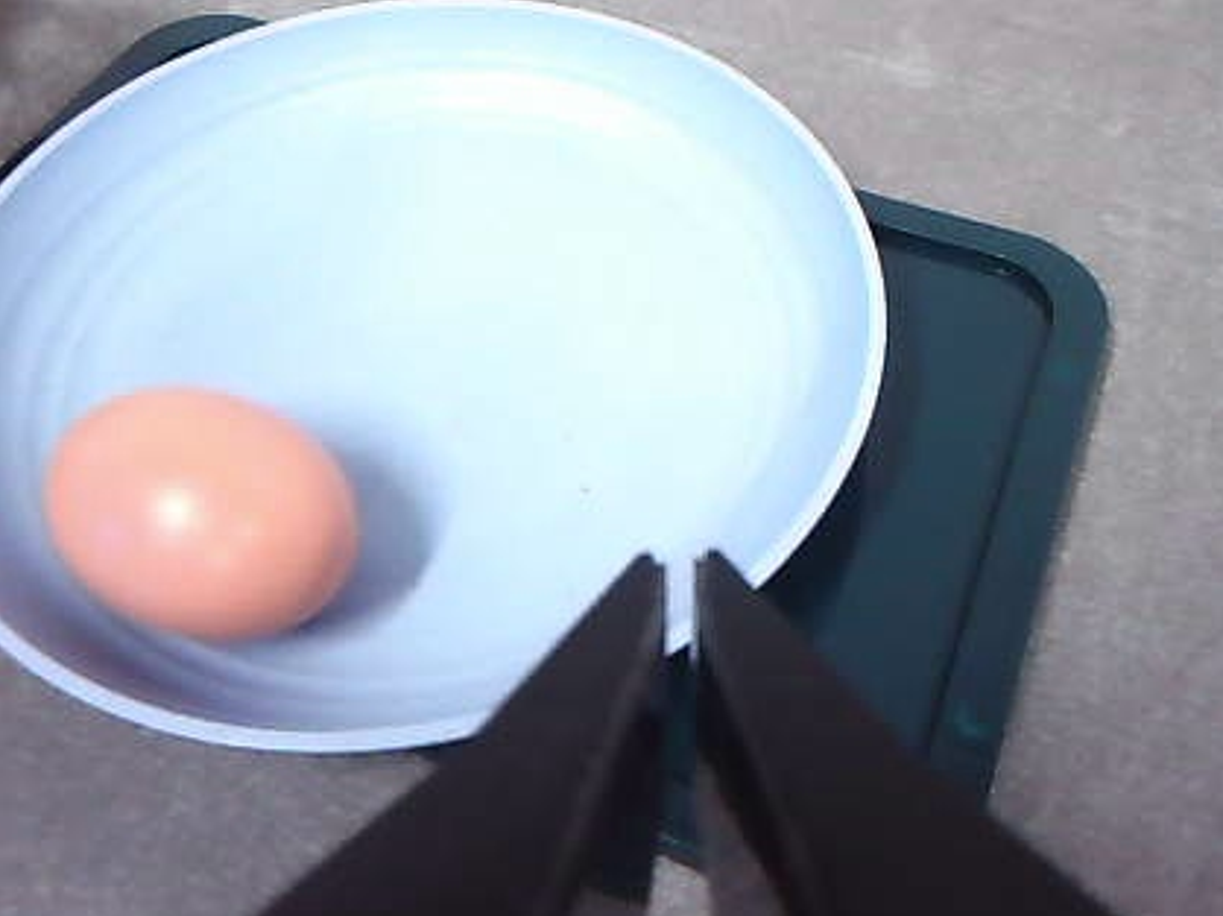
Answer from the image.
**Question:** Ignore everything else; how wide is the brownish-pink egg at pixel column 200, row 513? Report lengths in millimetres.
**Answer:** 53

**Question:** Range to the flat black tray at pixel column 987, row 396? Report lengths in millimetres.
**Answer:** 292

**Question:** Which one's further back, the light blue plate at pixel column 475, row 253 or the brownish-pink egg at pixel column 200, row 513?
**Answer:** light blue plate

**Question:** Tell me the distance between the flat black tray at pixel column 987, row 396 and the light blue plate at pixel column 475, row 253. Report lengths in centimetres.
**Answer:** 12.3

